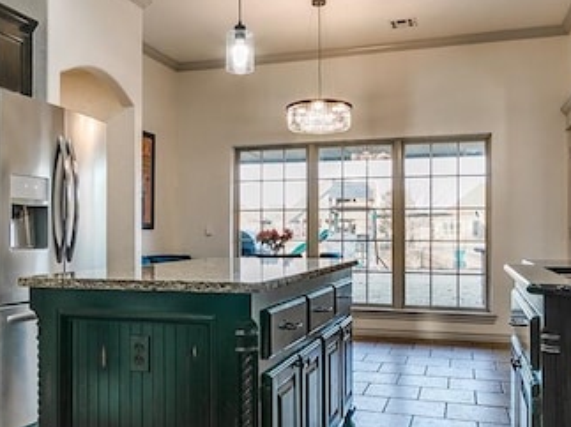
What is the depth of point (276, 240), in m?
5.105
